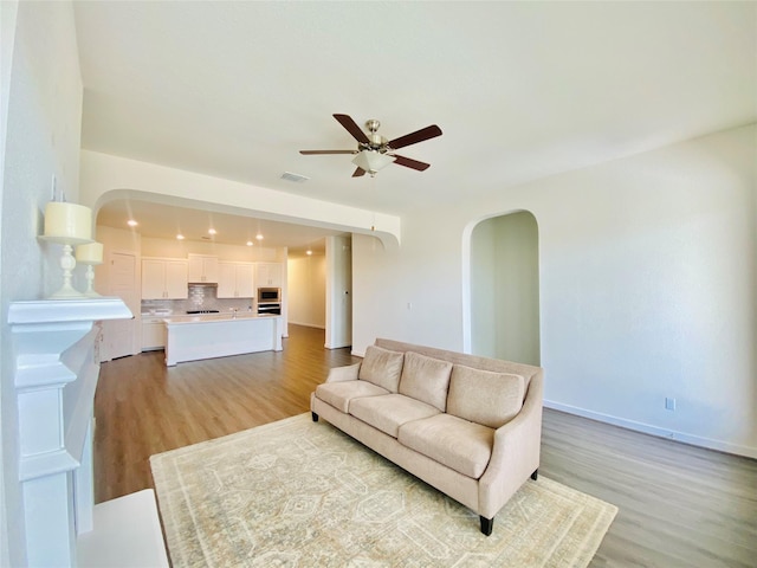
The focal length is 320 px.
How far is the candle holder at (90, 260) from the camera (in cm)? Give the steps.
Edges: (90, 242), (90, 296)
Actual span ≈ 33.8 cm
Span in pixels = 296 - 242 = 54 px
Depth = focal length · actual span / span in pixels = 320 · 33.8 / 54 = 200.3 cm
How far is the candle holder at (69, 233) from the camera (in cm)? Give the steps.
Edges: (66, 202), (66, 298)
Actual span ≈ 36.4 cm
Span in pixels = 298 - 202 = 96 px
Depth = focal length · actual span / span in pixels = 320 · 36.4 / 96 = 121.3 cm
